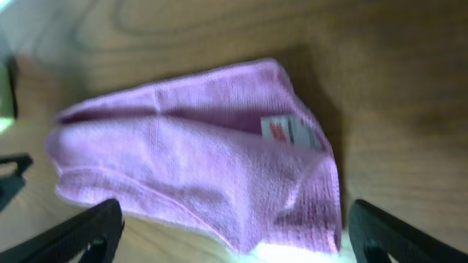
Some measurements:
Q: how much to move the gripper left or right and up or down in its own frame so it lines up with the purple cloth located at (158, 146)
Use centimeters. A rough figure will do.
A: 6 left, 3 down
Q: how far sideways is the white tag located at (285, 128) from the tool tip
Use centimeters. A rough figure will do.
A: 3 right
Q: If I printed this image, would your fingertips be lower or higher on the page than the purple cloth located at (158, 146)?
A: Lower.
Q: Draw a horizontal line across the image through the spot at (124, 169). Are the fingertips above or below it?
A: Below.
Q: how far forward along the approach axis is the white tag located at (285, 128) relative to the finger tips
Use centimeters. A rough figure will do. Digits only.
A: 7
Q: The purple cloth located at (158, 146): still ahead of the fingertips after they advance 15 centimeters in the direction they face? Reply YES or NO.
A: NO.
